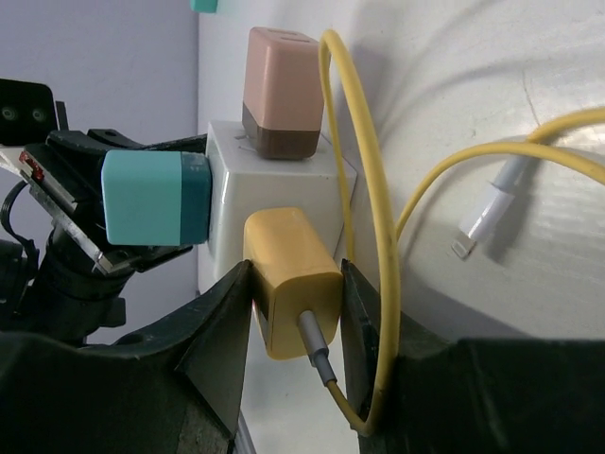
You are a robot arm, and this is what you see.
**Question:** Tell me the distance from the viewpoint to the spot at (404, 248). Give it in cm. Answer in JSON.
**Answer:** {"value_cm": 13.5}

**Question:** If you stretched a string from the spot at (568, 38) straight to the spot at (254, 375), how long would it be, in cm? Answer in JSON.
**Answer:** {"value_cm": 34.5}

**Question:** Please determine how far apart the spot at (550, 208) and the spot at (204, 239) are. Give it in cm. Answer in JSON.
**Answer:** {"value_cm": 14.8}

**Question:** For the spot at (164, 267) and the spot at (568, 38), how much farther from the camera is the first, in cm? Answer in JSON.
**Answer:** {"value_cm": 68.0}

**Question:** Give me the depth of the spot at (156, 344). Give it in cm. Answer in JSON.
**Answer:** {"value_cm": 7.0}

